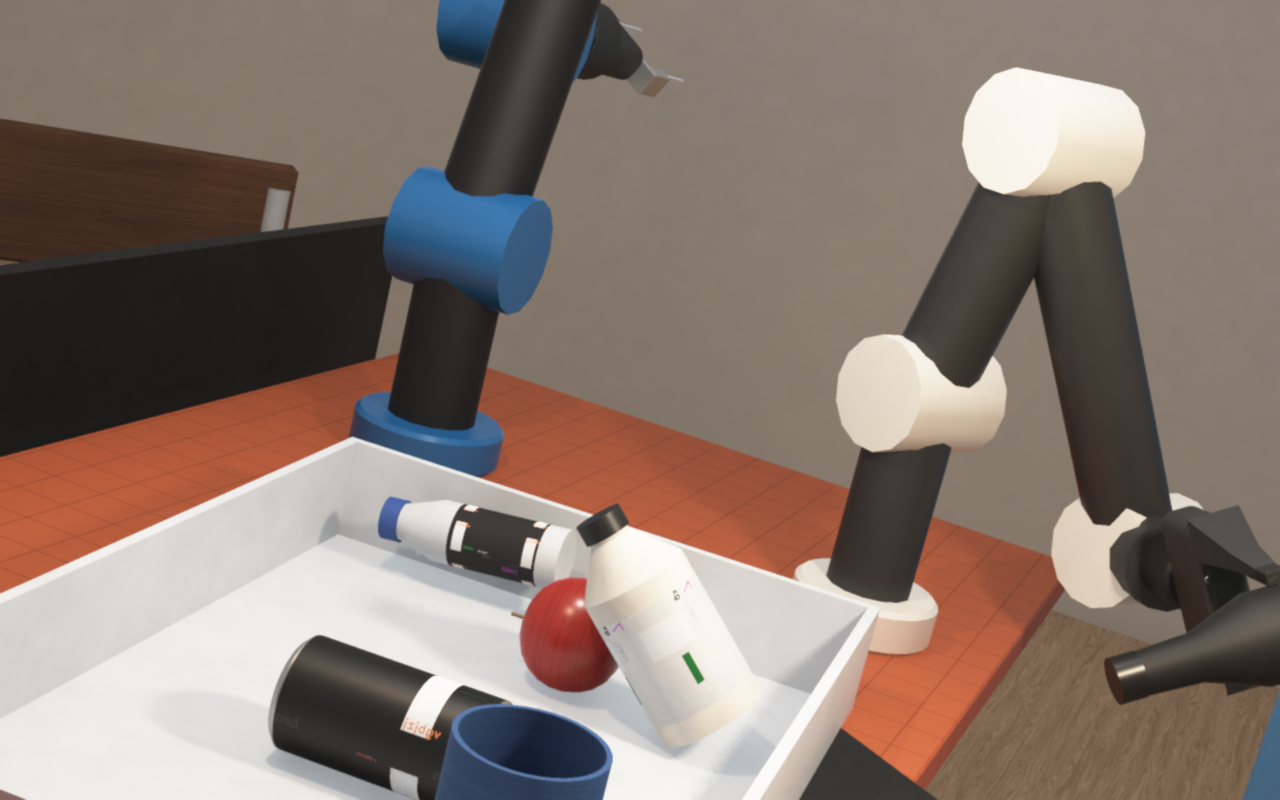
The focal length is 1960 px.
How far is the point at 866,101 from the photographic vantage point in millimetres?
4268

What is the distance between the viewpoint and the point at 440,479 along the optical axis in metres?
1.397

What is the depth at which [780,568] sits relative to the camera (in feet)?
5.259

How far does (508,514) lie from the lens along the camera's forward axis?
1.347 metres

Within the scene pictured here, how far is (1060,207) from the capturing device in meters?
1.358

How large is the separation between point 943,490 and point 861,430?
2.944m

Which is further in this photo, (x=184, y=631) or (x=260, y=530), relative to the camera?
(x=260, y=530)

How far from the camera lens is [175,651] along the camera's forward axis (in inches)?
46.10

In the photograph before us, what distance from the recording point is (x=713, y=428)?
177.55 inches

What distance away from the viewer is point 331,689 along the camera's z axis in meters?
1.044

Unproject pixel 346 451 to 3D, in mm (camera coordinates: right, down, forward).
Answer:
(-210, 37, 1397)

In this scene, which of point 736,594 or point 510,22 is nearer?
point 736,594

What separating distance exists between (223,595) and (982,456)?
3.196 meters

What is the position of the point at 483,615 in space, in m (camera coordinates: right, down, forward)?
(-0.107, 0.148, 1.342)

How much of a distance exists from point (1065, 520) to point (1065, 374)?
130 millimetres

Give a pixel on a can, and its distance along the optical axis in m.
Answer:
[368,715], 1.036 m

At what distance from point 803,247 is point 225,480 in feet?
9.783

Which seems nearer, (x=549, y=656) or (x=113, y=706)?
(x=113, y=706)
